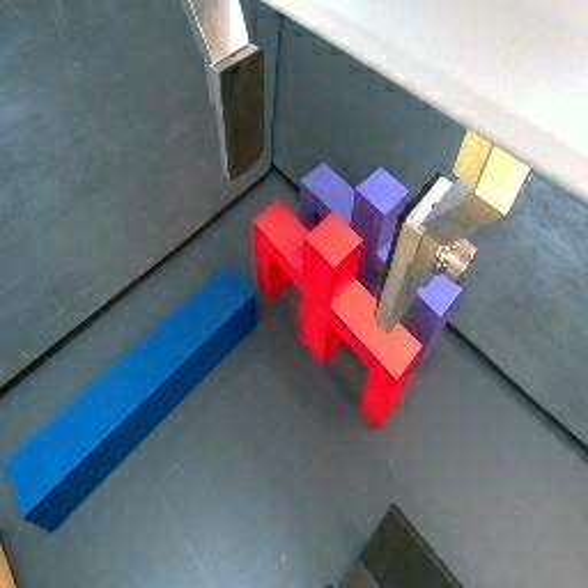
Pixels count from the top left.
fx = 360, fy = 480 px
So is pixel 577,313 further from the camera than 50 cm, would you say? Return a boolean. false
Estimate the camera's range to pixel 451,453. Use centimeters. The depth is 28.6 cm.
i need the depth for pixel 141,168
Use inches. That's 14.0 in.
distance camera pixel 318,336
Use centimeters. Around 30.7 cm.
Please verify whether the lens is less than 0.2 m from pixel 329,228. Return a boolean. false
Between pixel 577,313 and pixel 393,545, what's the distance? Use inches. Best guess: 7.0 in.
